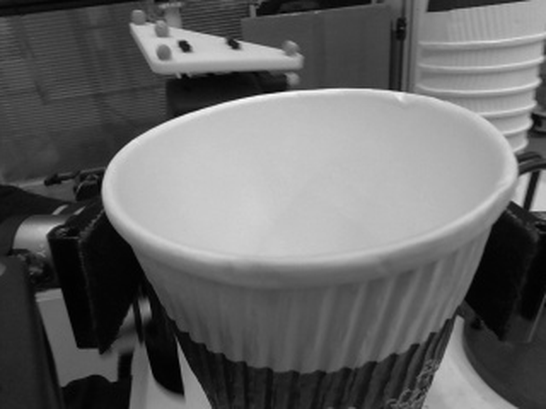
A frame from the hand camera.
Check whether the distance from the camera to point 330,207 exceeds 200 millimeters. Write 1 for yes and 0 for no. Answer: 0
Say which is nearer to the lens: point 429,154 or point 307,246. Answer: Between point 307,246 and point 429,154, the nearer to the camera turns out to be point 429,154.
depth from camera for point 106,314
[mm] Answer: Point 106,314 lies at roughly 83 millimeters from the camera.
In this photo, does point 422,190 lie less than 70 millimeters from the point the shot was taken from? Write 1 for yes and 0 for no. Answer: 0
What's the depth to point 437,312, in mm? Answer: Point 437,312 has a depth from the camera of 62 millimeters.
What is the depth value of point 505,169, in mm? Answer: Seen from the camera, point 505,169 lies at a depth of 66 millimeters.
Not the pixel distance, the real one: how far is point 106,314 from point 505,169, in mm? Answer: Straight-line distance, point 106,314 to point 505,169: 86 millimeters.
